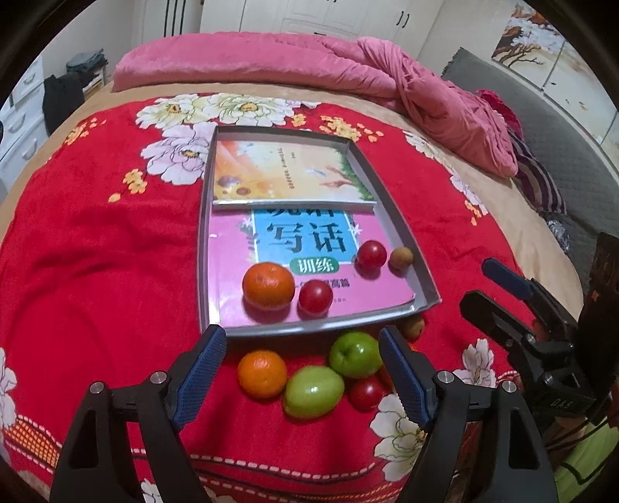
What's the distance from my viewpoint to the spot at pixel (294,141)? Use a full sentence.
The z-distance from the camera to the spot at pixel (294,141) is 13.4 in.

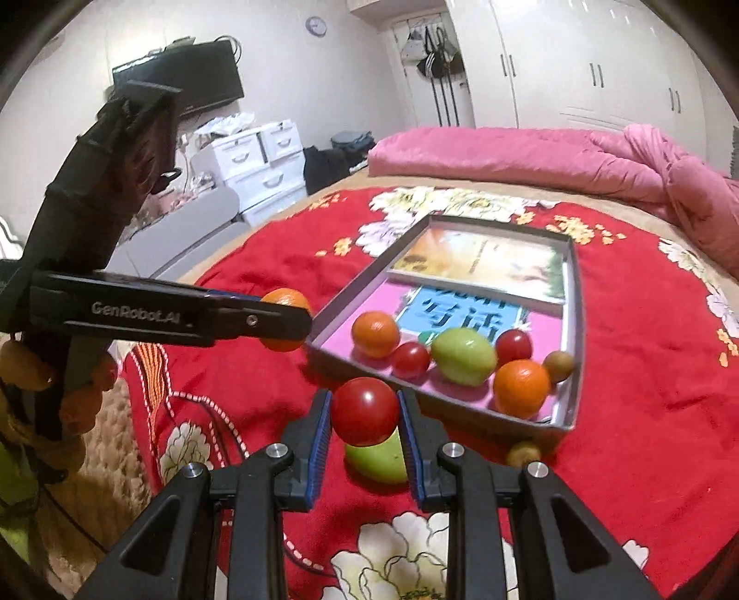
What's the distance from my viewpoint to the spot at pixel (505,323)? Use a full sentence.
The z-distance from the camera to the spot at pixel (505,323) is 9.6 in.

